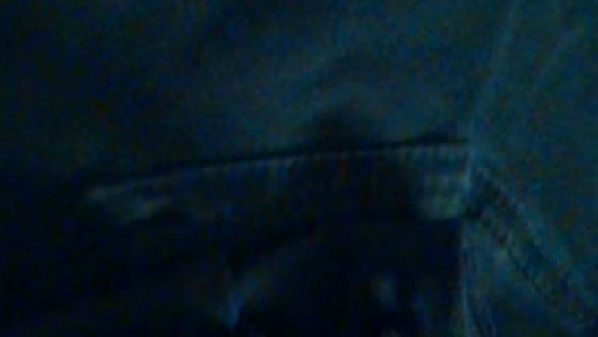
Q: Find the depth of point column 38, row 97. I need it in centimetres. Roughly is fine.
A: Point column 38, row 97 sits about 12 centimetres away.
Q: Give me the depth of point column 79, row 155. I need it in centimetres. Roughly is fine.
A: Its depth is about 12 centimetres.
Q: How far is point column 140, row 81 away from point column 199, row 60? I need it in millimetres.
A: roughly 13 millimetres
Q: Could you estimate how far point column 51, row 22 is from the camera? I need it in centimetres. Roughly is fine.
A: Estimated at 12 centimetres.
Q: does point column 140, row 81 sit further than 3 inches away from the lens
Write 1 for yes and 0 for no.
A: 1
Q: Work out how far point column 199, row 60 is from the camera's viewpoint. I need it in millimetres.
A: Depth: 127 millimetres.
